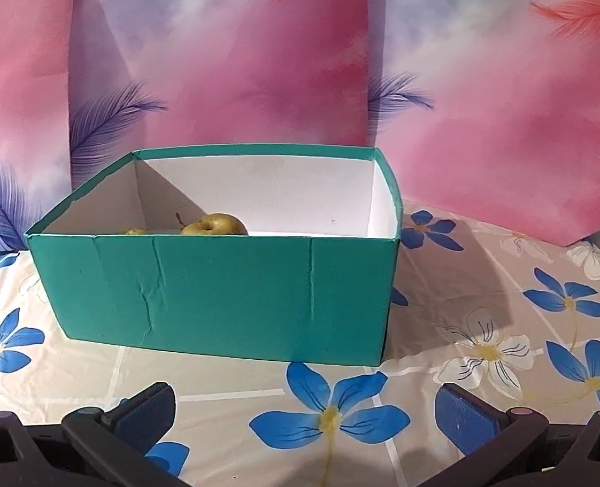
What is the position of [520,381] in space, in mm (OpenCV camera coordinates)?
(173, 103, 264)

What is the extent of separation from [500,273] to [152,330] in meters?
0.351

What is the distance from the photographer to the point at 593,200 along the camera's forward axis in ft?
1.317

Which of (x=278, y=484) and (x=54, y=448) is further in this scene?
(x=278, y=484)

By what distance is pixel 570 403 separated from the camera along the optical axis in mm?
239

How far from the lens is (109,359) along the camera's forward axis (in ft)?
0.954

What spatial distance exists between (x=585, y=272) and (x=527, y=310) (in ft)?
0.463

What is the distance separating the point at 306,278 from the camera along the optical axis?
251mm

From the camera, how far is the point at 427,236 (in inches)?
18.33

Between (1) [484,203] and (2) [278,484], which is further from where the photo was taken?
(1) [484,203]

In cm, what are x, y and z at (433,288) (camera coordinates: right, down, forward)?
(13.0, 4.2, 37.0)

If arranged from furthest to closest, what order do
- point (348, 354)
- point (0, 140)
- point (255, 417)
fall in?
point (0, 140)
point (348, 354)
point (255, 417)

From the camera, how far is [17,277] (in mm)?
399

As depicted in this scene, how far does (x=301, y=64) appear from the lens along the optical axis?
0.476 meters

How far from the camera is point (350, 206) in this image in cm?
43.8

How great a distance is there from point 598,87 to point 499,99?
0.446 ft

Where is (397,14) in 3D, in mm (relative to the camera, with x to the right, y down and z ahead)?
(128, -311, 461)

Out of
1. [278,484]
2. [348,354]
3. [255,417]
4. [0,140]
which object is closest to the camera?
[278,484]

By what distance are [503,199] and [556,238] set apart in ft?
0.292

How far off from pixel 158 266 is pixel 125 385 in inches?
3.92

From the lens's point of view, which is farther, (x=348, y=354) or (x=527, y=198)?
(x=527, y=198)

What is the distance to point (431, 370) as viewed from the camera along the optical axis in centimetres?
28.0

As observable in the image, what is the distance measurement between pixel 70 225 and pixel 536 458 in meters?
0.373
